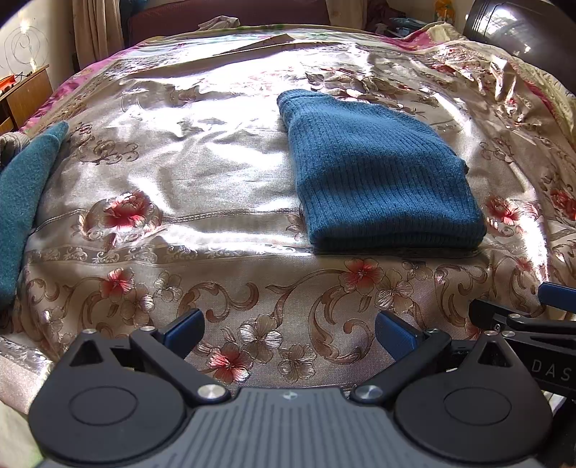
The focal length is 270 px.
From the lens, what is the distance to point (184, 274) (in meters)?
0.186

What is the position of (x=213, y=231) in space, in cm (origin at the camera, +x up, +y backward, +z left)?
(1.5, -21.8, 6.3)

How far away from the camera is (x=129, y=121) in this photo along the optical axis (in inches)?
12.89

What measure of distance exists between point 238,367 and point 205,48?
962mm

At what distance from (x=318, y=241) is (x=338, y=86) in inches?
14.82

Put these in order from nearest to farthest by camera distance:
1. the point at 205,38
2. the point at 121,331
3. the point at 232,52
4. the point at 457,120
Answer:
the point at 121,331
the point at 457,120
the point at 232,52
the point at 205,38

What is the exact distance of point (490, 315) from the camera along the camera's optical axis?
0.136 metres

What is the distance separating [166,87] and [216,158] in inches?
11.12

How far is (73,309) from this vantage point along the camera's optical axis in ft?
0.531

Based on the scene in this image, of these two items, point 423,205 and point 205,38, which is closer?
point 423,205

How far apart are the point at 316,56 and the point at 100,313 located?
2.374 feet

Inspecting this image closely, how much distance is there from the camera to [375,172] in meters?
0.210

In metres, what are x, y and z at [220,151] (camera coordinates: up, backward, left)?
(0.112, -0.286, 0.078)

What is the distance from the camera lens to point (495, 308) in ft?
0.424

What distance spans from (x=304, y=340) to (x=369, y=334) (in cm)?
4.2

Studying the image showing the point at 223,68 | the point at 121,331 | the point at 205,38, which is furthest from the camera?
the point at 205,38

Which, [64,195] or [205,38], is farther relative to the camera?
[205,38]

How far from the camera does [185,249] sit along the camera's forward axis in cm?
19.6

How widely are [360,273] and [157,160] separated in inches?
10.14

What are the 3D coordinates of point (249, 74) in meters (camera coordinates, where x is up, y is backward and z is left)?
(0.350, -0.449, 0.078)

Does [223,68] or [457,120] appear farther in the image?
[223,68]

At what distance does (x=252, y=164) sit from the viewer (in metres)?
0.270

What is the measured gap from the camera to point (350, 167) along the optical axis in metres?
0.207
